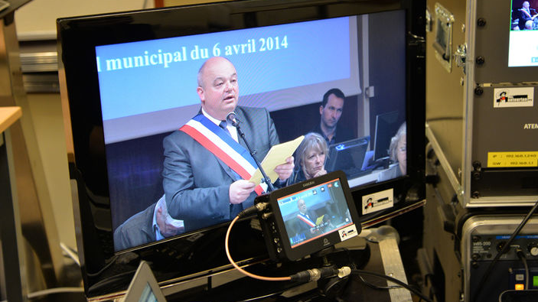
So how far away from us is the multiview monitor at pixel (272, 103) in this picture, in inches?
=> Looking through the camera, the multiview monitor at pixel (272, 103) is about 56.3 in away.
